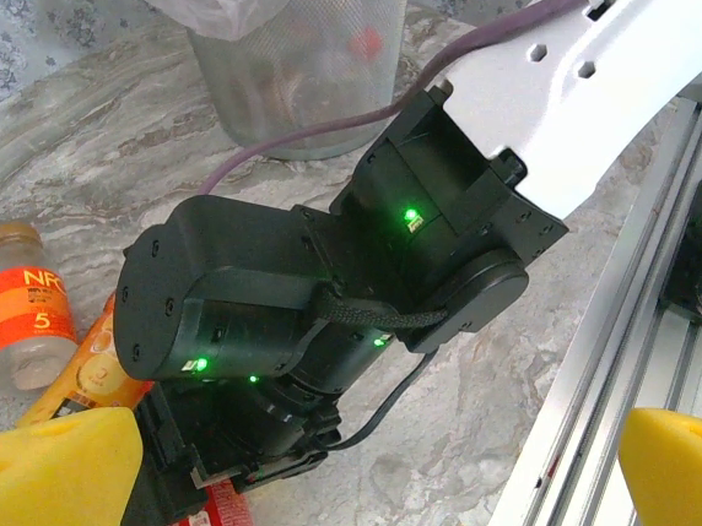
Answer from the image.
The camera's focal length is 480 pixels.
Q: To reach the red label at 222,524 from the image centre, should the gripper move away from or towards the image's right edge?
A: Away from
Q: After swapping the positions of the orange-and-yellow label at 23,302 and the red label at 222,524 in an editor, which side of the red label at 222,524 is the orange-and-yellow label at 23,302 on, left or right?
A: Right
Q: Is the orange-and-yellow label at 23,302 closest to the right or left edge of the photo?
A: Left
